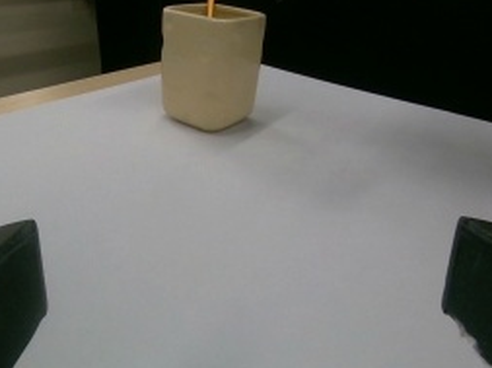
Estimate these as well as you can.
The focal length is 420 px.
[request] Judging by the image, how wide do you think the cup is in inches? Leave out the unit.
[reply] 3.8
